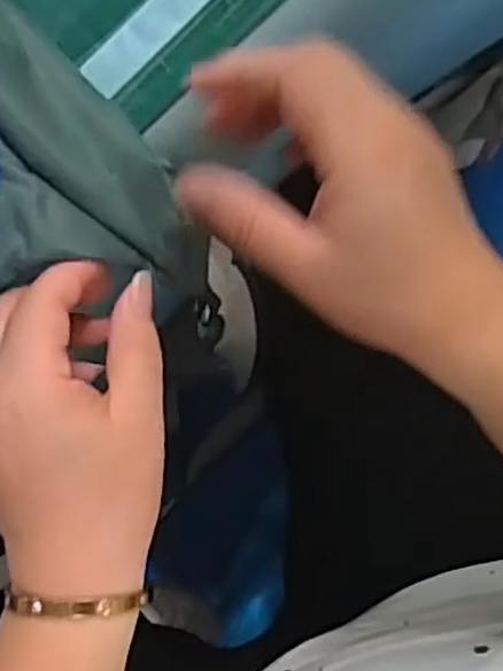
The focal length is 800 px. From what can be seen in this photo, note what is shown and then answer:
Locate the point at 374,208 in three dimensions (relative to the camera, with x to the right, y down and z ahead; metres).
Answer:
(0.043, -0.042, 0.295)

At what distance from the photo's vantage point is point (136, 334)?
0.303m

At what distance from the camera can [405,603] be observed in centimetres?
44.4

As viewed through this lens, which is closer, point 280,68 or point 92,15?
point 280,68

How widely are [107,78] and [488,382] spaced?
19.5 cm

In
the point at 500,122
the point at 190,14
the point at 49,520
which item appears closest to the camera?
the point at 49,520

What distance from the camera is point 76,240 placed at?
1.031 ft

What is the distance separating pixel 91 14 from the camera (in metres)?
0.356

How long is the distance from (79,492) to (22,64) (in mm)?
160

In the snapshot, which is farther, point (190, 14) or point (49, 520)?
point (190, 14)

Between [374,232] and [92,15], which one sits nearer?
[374,232]

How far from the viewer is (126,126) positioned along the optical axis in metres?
0.320

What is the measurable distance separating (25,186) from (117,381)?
8.0 centimetres

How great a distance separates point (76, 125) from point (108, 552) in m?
0.158

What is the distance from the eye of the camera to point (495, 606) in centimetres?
40.7

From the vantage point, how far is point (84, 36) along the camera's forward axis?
13.92 inches

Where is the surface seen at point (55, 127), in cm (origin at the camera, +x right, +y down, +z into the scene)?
(-7.2, -7.3, 30.8)

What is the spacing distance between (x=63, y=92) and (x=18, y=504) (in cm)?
15.4

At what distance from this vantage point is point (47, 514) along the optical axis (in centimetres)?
26.9

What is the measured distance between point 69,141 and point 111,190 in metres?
0.023

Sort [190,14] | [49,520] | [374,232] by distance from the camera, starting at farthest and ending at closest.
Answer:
1. [190,14]
2. [374,232]
3. [49,520]

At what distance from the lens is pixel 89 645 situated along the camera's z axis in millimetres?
270

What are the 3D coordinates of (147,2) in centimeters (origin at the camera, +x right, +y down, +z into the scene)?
(-4.3, -13.1, 35.2)
